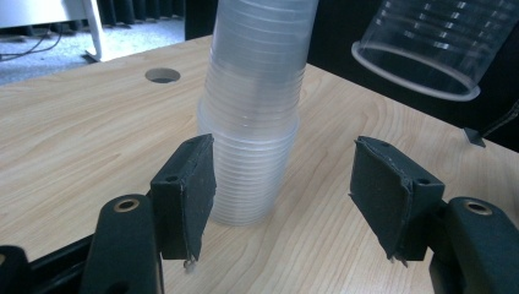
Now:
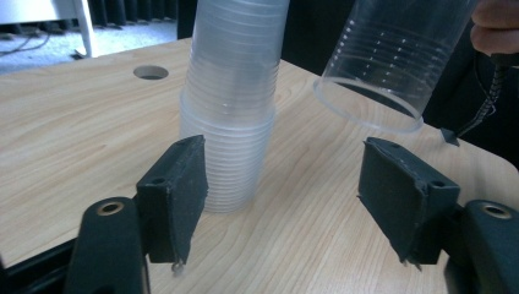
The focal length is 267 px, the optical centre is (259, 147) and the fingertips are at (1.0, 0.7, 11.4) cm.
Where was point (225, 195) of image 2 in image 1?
[245, 208]
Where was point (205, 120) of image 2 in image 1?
[223, 132]
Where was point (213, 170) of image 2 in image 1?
[232, 184]
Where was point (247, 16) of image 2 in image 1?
[272, 23]
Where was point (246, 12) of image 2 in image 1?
[270, 19]
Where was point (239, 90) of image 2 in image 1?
[260, 101]
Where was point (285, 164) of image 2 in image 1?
[304, 171]
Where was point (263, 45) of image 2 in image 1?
[288, 54]
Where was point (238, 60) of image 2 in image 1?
[259, 70]
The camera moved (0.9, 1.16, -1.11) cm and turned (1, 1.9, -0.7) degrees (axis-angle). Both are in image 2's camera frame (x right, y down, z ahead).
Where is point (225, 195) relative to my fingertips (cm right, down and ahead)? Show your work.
Same point in image 1: (245, 208)
Lens distortion: small
Corrected for the turn = (245, 208) rotated by (-1, -1.9, 0.7) degrees = (235, 213)
Parallax in y = 213 - 195 = 18 px
Pixels from centre = 213 - 147 = 66 px
Depth = (focal length * move down - pixels from centre * move ahead) / parallax = (267 * 1.16 - 66 * (-1.11)) / 18 = (309.72 - (-73.26)) / 18 = 382.98 / 18 = 21.3 cm
Right of the camera = (x - centre x) * depth / focal length = (225 - 259) * 21.3 / 267 = -2.7 cm
Down from the camera = (y - centre y) * depth / focal length = (195 - 147) * 21.3 / 267 = 3.8 cm
From the fingertips = (right, down, depth) - fingertips = (-2.7, 3.8, 21.3) - (1.0, 0.7, 11.4) = (-3.7, 3.1, 9.9) cm
Between the fingers? no
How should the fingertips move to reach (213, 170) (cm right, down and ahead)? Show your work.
Same point in image 1: (232, 184)
Lens distortion: small
Corrected for the turn = (232, 184) rotated by (-1, -1.9, 0.7) degrees = (222, 189)
Parallax in y = 189 - 170 = 19 px
Pixels from centre = 189 - 147 = 42 px
Depth = (focal length * move down - pixels from centre * move ahead) / parallax = (267 * 1.16 - 42 * (-1.11)) / 19 = (309.72 - (-46.62)) / 19 = 356.34 / 19 = 18.8 cm
Right of the camera = (x - centre x) * depth / focal length = (213 - 259) * 18.8 / 267 = -3.2 cm
Down from the camera = (y - centre y) * depth / focal length = (170 - 147) * 18.8 / 267 = 1.6 cm
From the fingertips = (right, down, depth) - fingertips = (-3.2, 1.6, 18.8) - (1.0, 0.7, 11.4) = (-4.2, 0.9, 7.4) cm
Between the fingers? no
